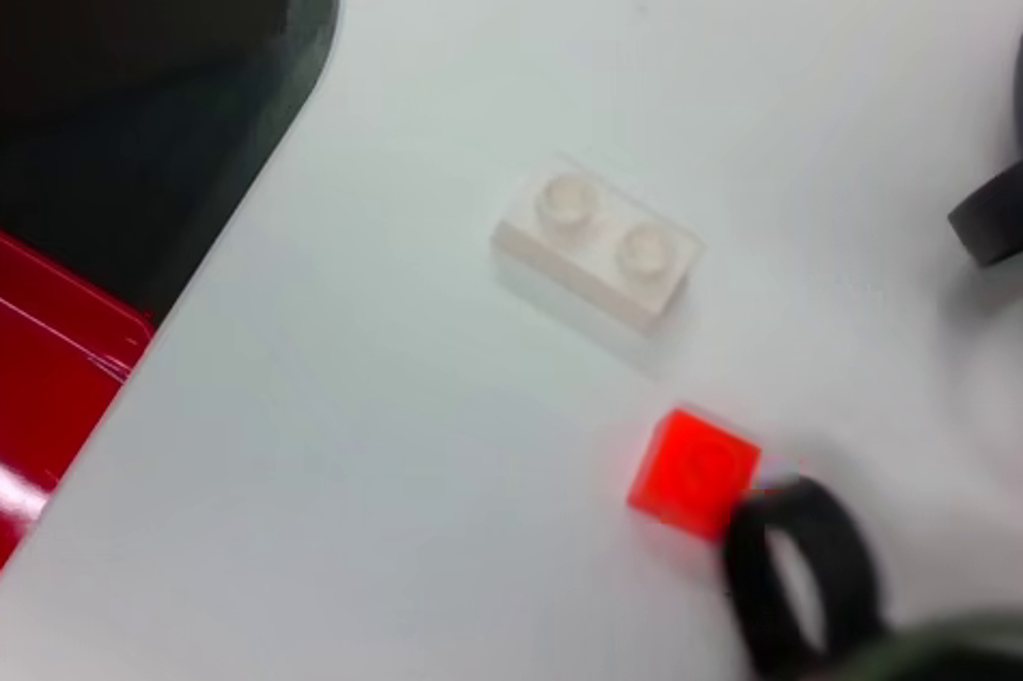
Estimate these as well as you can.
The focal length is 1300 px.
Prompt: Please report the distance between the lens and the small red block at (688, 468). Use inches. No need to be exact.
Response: 8 in.

